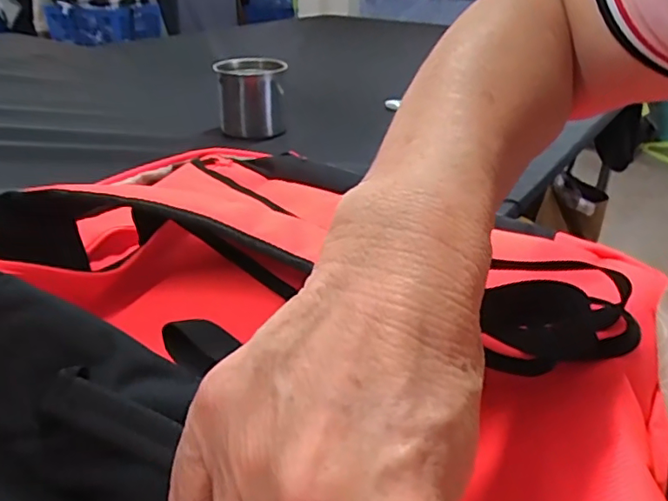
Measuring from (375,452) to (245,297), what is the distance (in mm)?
259

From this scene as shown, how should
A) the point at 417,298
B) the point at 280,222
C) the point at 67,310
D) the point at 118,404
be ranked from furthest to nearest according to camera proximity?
the point at 280,222
the point at 67,310
the point at 118,404
the point at 417,298

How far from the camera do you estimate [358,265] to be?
0.579 ft

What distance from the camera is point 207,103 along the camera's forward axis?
51.37 inches

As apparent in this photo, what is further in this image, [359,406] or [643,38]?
[643,38]

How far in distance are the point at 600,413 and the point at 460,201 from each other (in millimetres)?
168

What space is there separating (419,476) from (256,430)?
0.045 m

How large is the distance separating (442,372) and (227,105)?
27.25 inches

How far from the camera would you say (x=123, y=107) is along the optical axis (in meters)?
1.259

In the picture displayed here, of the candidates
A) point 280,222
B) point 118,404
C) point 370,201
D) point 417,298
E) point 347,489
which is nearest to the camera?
point 347,489

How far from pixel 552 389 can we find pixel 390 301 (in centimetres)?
18.7

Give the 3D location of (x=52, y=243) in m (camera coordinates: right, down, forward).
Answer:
(-0.210, -0.006, 0.415)

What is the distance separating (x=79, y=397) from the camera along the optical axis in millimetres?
255

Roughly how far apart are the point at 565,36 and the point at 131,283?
0.317 m

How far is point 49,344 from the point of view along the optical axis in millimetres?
282

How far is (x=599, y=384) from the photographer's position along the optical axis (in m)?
0.299

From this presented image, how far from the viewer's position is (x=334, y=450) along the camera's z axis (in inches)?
5.56

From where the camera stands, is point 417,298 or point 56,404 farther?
point 56,404

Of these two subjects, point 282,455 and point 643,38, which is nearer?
point 282,455

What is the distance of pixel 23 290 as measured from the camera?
29.5 centimetres

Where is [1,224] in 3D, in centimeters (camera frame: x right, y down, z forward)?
(-23.1, -1.8, 38.4)

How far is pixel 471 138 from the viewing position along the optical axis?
0.683 ft

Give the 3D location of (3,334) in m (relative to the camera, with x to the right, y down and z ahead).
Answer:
(-0.171, 0.043, 0.287)
